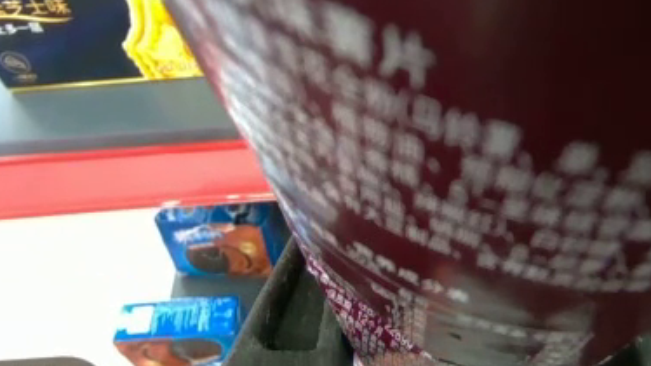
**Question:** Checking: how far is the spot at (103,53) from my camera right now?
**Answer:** 376 mm.

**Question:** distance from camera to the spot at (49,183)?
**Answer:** 369 mm or so.

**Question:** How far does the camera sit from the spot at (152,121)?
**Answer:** 366 mm from the camera.

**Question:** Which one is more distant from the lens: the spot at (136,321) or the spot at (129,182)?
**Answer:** The spot at (136,321) is further away.

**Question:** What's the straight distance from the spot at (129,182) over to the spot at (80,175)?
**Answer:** approx 28 mm

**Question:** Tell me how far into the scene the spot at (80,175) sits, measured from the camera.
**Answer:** It's roughly 365 mm from the lens.

